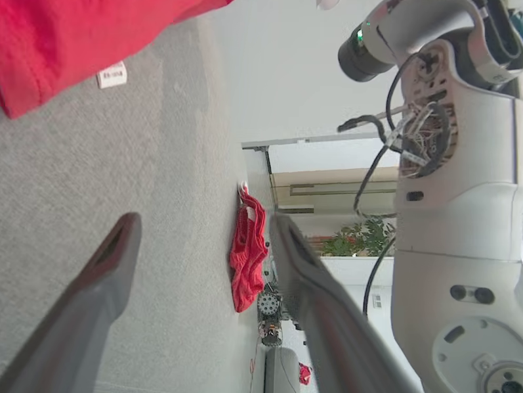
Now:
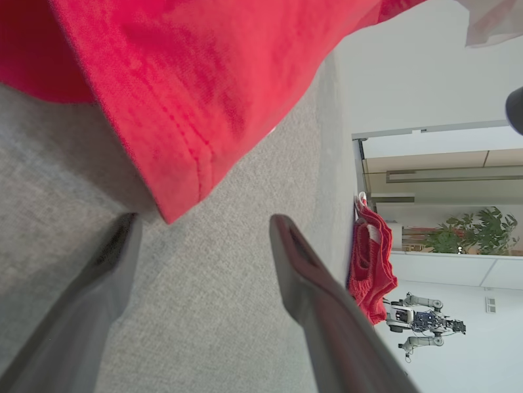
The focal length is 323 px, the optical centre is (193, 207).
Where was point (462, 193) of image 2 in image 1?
[352, 205]
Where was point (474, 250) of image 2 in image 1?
[363, 254]
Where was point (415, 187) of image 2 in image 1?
[315, 199]
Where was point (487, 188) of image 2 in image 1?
[371, 200]
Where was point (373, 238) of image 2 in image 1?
[250, 217]
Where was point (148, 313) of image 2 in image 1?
out of view
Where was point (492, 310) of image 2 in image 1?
[378, 305]
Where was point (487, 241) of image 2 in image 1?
[373, 246]
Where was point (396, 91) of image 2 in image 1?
[284, 104]
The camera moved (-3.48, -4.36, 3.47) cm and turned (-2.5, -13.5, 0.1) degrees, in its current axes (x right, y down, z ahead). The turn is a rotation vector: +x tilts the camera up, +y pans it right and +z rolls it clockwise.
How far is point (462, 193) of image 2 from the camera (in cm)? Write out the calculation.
In image 1: (352, 205)
Lens distortion: too large to triangulate
Estimated depth ~ 311.0 cm
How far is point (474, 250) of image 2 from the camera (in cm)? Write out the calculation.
In image 1: (363, 254)
Lens distortion: too large to triangulate
Estimated depth ~ 322.5 cm
